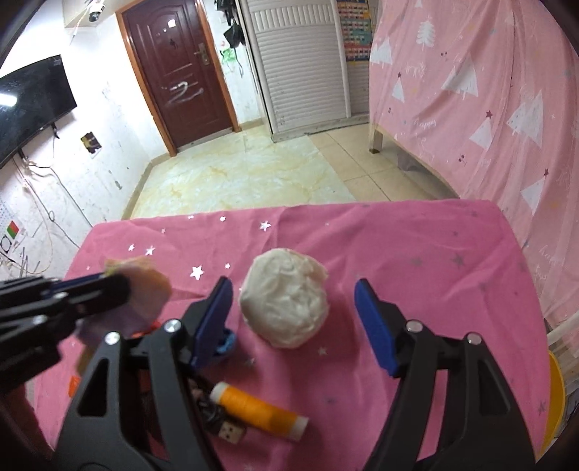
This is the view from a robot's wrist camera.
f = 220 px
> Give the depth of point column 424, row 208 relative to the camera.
Its depth is about 17.8 centimetres.
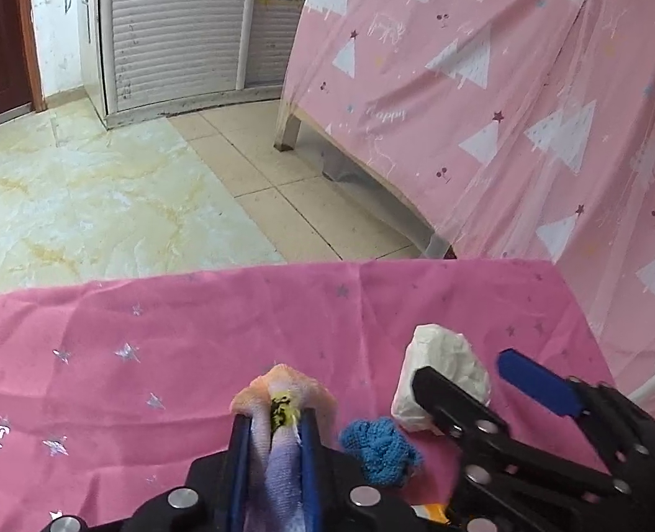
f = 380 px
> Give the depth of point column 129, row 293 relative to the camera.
Its depth is about 19.7 centimetres.
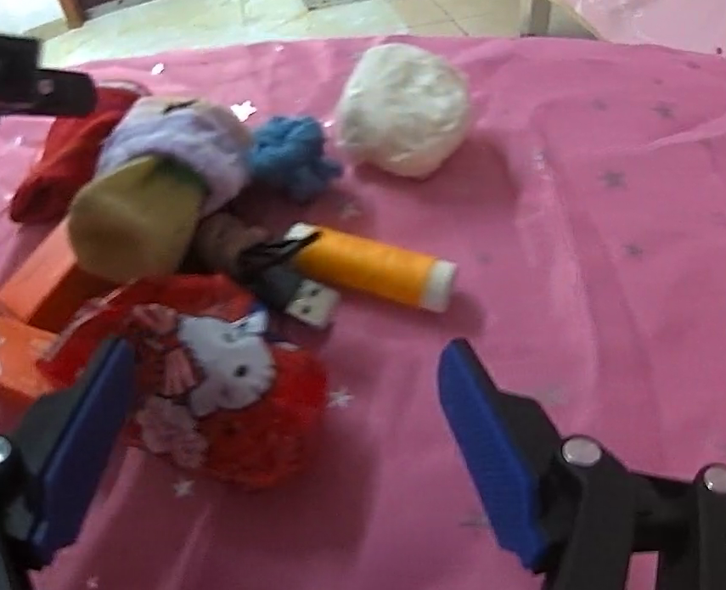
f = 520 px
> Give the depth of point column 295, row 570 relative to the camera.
Its depth is about 12.6 centimetres.
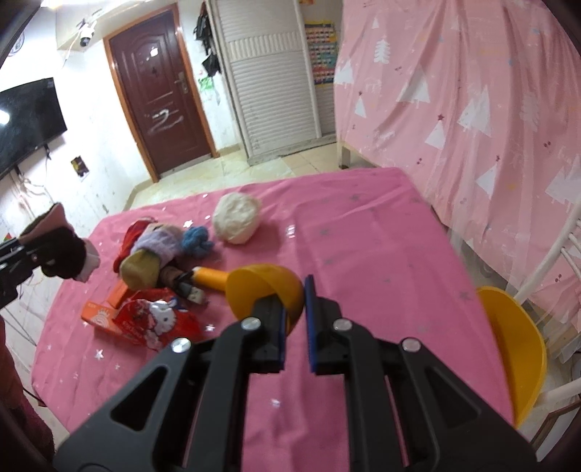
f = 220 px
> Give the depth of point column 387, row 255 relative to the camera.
Its depth is about 19.1 centimetres.
